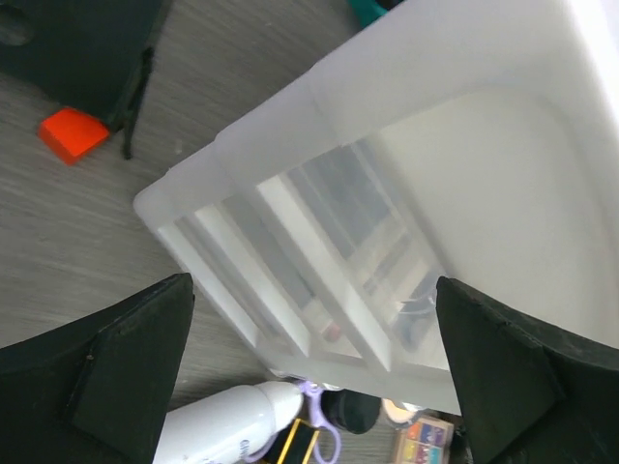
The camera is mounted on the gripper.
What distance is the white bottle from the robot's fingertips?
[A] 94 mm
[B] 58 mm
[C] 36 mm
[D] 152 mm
D
